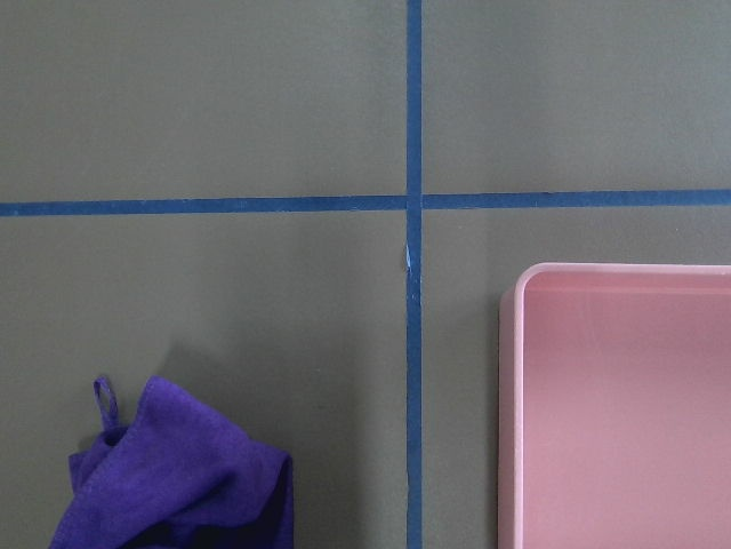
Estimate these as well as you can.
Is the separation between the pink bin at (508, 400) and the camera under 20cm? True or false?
False
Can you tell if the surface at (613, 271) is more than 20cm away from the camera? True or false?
True
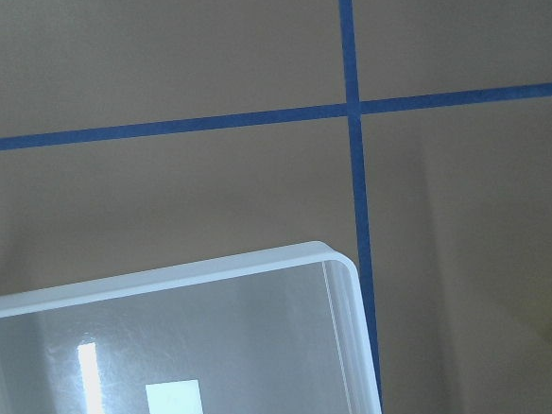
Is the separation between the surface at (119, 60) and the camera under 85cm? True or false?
True
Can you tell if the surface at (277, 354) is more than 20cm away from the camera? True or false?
True
